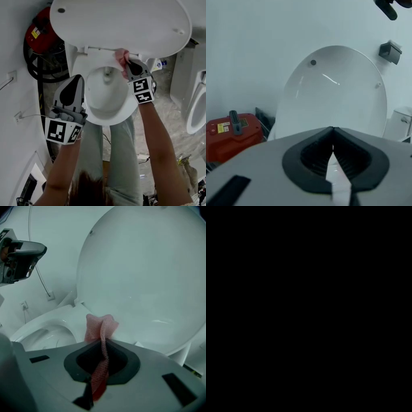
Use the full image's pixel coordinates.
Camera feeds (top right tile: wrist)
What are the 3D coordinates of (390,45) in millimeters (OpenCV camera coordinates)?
(581, -407, 378)

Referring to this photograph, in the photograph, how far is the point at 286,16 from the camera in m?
0.417

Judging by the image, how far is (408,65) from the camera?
49.3 cm

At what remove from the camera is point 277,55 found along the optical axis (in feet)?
1.664

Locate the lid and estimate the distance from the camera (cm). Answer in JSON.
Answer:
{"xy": [336, 93], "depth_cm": 25.2}

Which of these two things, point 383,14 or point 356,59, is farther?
point 383,14

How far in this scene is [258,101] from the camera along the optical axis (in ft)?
1.979

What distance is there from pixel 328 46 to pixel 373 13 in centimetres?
73.1

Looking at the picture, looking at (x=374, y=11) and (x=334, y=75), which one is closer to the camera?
(x=334, y=75)

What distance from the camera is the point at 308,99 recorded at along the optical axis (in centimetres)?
23.8

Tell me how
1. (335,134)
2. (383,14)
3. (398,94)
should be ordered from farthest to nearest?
(398,94)
(383,14)
(335,134)

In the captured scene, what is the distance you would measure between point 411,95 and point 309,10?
1.389 m

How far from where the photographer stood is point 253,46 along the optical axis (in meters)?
0.485

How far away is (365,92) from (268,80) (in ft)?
1.815

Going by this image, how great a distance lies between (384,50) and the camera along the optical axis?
0.434m

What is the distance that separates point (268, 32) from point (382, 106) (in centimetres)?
74.7

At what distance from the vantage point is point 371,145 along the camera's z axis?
6.2 cm

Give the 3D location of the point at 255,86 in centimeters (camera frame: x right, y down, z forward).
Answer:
(-35.9, -9.9, 56.9)
